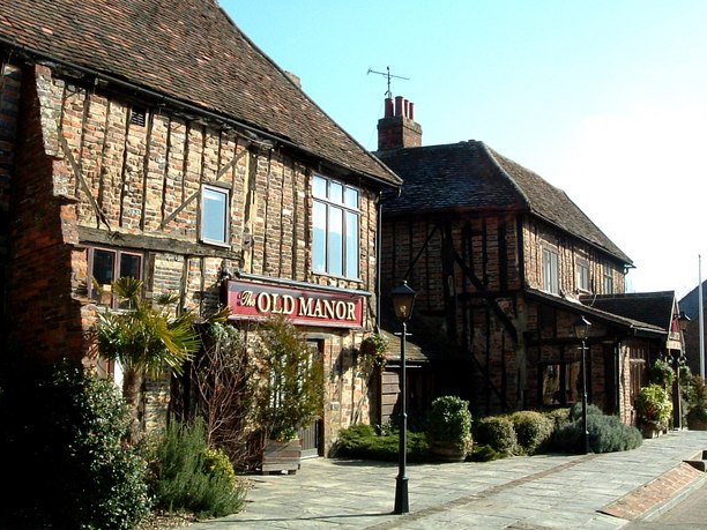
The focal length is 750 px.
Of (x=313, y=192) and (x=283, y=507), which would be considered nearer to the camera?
(x=283, y=507)

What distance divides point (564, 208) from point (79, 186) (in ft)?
69.5

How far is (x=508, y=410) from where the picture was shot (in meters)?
21.4

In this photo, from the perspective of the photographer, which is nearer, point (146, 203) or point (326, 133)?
point (146, 203)

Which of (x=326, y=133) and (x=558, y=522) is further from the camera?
(x=326, y=133)

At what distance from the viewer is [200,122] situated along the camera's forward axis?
13.2m

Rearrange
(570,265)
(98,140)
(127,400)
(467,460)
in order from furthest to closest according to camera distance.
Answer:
(570,265) > (467,460) > (98,140) > (127,400)

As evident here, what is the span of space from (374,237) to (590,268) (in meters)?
13.0

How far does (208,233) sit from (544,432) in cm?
953

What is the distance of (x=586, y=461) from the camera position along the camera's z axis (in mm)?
15851

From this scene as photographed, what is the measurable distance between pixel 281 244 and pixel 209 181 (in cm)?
212

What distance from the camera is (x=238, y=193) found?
1384cm

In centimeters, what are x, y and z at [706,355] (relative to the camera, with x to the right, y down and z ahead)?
(1904, 486, 4081)

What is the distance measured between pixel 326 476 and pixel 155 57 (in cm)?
808

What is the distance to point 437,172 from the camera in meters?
24.8

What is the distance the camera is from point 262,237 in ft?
46.6

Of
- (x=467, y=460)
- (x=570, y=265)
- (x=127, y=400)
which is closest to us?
(x=127, y=400)

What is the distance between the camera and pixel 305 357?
1313 centimetres

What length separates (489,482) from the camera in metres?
12.7

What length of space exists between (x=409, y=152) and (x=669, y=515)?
17.8 meters

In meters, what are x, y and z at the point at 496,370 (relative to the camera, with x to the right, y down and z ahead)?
(4.09, 3.01, 21.65)

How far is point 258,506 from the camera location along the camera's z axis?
10.2m

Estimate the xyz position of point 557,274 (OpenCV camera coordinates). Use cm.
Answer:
(658, 30, 2440)
